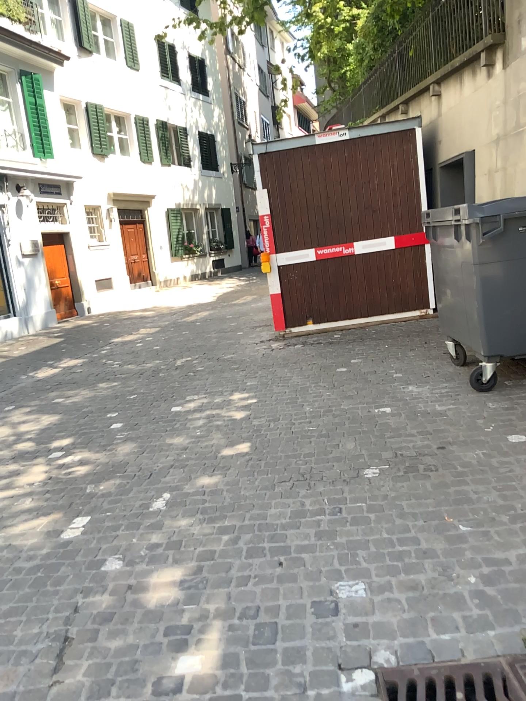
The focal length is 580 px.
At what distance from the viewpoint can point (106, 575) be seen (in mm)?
2455

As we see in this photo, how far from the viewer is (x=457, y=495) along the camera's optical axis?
2768 millimetres

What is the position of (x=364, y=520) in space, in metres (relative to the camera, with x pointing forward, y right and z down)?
(2.65, 0.46, 0.78)

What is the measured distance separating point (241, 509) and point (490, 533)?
116 centimetres

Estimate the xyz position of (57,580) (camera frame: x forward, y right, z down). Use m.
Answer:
(2.47, -0.88, 0.98)

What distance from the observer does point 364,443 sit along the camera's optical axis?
3.58 metres

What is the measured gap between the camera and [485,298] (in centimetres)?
400

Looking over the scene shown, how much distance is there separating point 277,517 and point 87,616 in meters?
0.95

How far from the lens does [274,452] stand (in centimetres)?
365

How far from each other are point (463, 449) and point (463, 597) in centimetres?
134

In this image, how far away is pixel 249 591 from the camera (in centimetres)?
222

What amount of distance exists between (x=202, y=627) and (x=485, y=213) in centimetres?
312

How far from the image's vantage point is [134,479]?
3.50m

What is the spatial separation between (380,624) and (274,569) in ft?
1.71

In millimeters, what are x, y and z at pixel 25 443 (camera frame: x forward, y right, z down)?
(4555, -1871, 744)

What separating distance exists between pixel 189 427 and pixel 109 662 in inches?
99.7

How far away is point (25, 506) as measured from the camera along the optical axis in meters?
3.31

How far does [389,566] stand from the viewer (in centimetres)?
228
